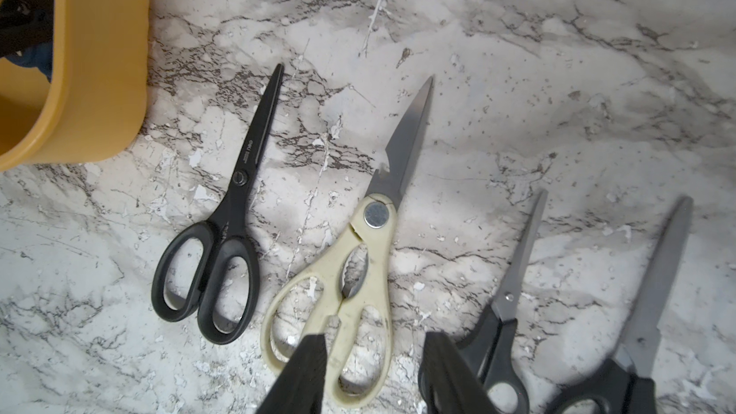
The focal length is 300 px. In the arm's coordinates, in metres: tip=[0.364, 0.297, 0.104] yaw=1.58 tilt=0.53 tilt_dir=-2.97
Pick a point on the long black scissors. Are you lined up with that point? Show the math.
Long black scissors: at (486, 346)
Where the gripper would land: (381, 284)
Error right in the picture ≈ 0.062 m
Error up in the picture ≈ -0.032 m
Picture right, in the arm's axes = (cos(yaw), sin(yaw)) = (cos(1.58), sin(1.58)) = (-0.009, 1.000)
Picture up, in the arm's axes = (-sin(yaw), cos(yaw)) = (-1.000, -0.009)
Move = error right * picture right + error up * picture up = 0.062 * (-0.009, 1.000) + (-0.032) * (-1.000, -0.009) = (0.031, 0.062) m
Target = tip + move = (0.364, 0.297) + (0.031, 0.062) = (0.395, 0.359) m
Length of the move = sqrt(0.031^2 + 0.062^2) = 0.069 m
Lined up (within 0.02 m)? 0.069 >= 0.02, so no
